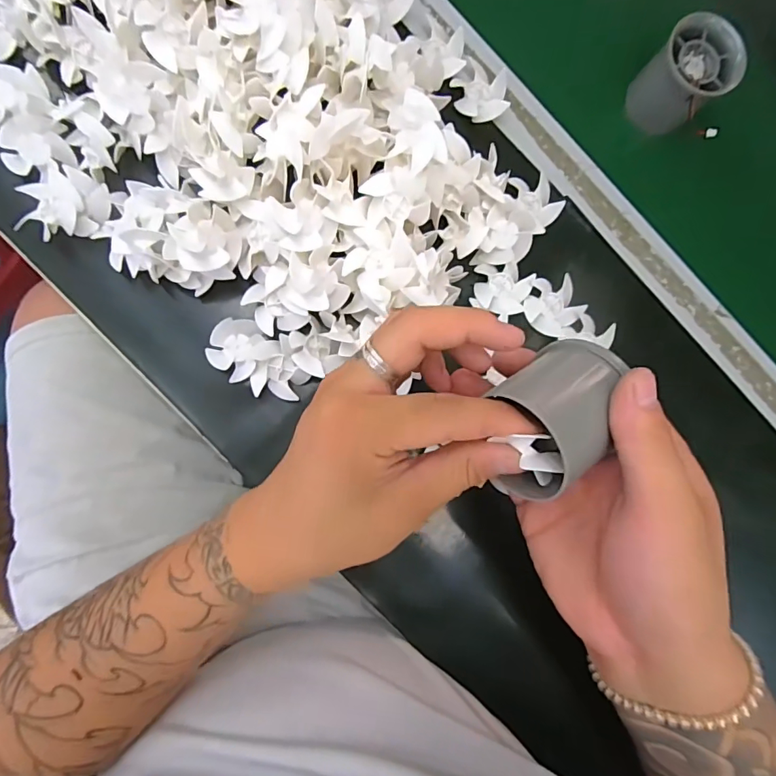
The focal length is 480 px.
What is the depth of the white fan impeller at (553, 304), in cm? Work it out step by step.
Edge pixels: (565, 275), (565, 337)
Physical span ≈ 4.4 cm
Span in the image = 337 − 275 = 62 px
Distance from the camera = focal length × physical span ÷ span in the image = 480 × 4.4 ÷ 62 = 34.1 cm
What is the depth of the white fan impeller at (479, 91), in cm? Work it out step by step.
Edge pixels: (476, 61), (476, 123)
Physical span ≈ 4.4 cm
Span in the image = 123 − 61 = 62 px
Distance from the camera = focal length × physical span ÷ span in the image = 480 × 4.4 ÷ 62 = 34.1 cm
